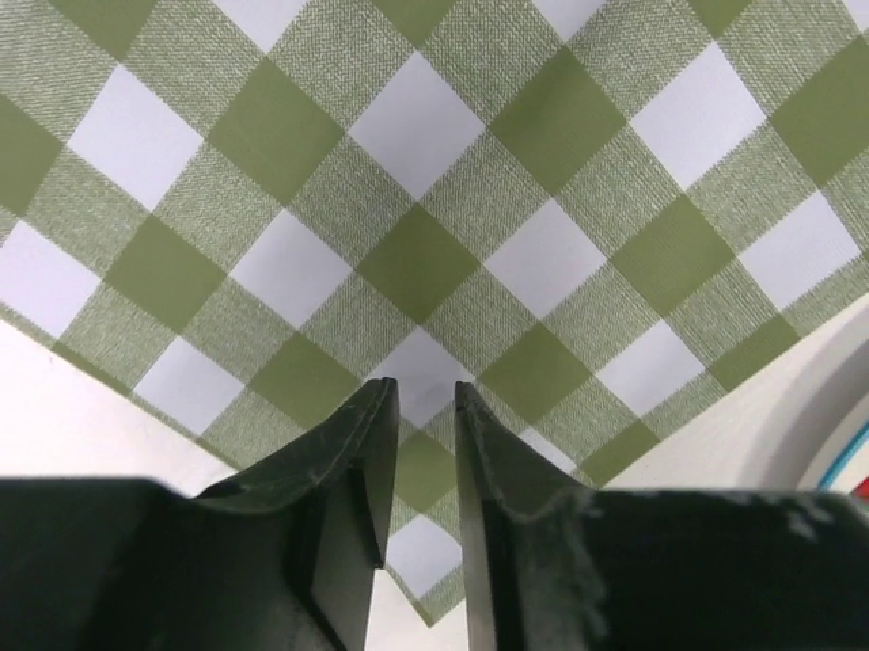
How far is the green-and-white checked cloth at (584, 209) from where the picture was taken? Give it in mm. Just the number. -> 139
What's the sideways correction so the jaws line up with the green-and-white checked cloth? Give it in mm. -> right by 43
